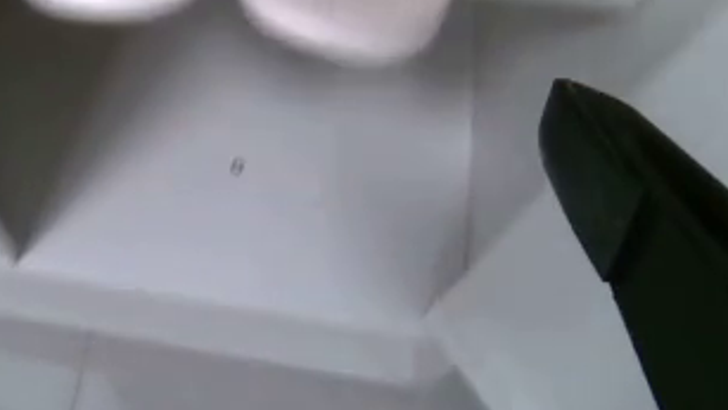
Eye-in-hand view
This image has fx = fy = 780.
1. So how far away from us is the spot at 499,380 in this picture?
40.9 centimetres.
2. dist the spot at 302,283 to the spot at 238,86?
12.8 centimetres.
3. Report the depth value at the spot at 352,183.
46.7 centimetres.
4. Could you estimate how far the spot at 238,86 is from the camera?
47.4 centimetres.
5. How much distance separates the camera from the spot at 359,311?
44.4 centimetres.
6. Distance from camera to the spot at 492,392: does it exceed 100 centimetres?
No.
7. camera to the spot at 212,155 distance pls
45.6 centimetres.
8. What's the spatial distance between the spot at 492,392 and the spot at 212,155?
19.9 centimetres.
